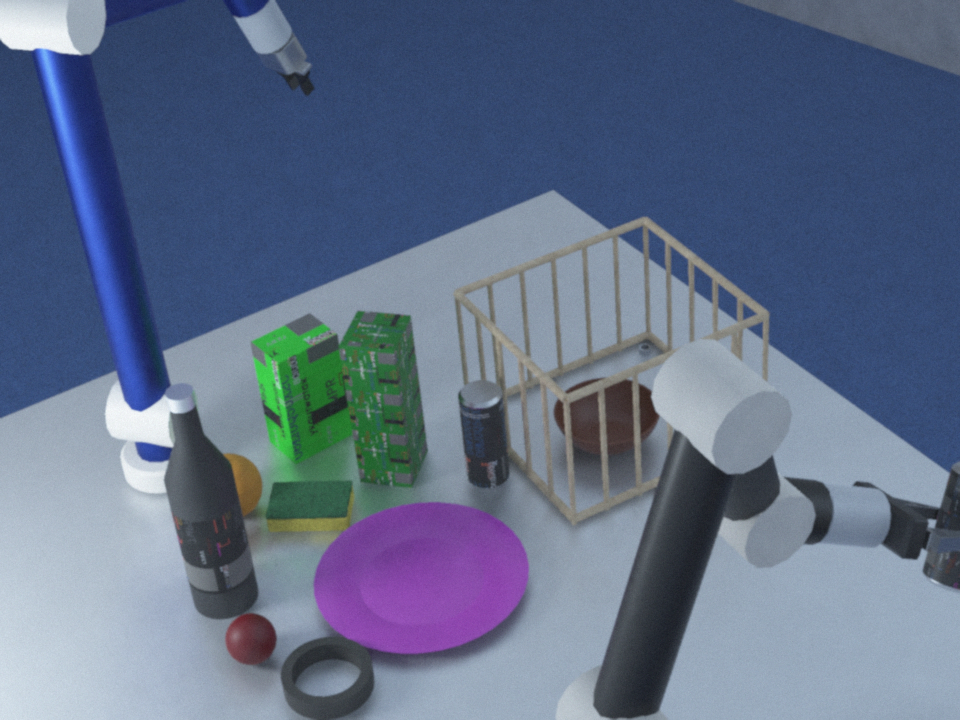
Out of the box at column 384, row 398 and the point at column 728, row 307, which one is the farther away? The point at column 728, row 307.
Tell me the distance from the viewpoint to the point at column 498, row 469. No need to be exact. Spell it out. Two hundred sixteen centimetres.
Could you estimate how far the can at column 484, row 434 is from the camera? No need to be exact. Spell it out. Two hundred thirteen centimetres.
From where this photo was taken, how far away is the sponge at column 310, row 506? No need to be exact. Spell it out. Two hundred fourteen centimetres.
